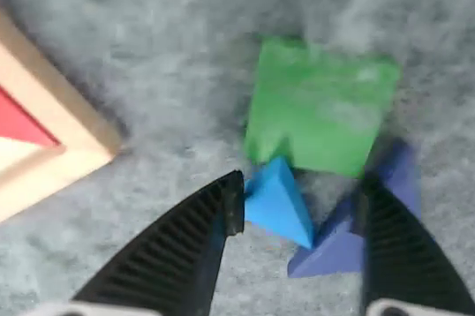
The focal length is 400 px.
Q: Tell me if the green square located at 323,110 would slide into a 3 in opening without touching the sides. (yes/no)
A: yes
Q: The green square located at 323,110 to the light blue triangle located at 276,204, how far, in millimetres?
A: 33
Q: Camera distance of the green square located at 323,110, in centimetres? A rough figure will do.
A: 11
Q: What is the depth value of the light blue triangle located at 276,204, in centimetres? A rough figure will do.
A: 12
